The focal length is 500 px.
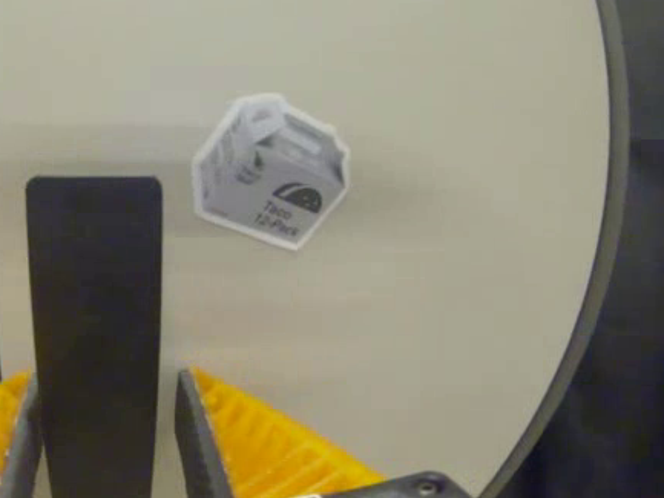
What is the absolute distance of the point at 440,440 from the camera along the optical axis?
22.7 centimetres

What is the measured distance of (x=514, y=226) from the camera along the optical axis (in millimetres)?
199

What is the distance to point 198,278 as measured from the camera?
14.7cm

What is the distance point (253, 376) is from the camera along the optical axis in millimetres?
167

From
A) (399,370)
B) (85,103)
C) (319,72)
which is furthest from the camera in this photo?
(399,370)

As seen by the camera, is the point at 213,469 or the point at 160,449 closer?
the point at 213,469

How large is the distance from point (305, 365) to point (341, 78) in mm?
109

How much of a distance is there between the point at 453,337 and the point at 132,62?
6.63 inches

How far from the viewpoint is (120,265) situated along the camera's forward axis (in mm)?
114

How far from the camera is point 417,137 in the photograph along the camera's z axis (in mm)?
166

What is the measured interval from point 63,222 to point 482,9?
6.80 inches

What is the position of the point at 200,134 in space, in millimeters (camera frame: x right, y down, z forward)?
(-37, -38, 135)

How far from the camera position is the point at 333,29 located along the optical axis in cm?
14.4

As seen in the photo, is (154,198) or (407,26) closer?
(154,198)

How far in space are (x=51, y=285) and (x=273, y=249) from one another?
70mm

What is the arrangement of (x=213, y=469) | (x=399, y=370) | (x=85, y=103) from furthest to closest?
(x=399, y=370) > (x=85, y=103) > (x=213, y=469)

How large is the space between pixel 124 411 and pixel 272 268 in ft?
0.219

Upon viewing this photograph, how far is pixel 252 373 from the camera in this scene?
6.53 inches

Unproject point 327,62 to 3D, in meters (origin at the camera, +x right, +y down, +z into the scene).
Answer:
(0.002, -0.065, 0.146)

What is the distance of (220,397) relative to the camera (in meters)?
0.131

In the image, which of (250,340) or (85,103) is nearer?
(85,103)

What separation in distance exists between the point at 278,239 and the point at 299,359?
51 millimetres

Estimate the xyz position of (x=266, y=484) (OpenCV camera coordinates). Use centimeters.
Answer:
(-0.8, 5.4, 9.0)
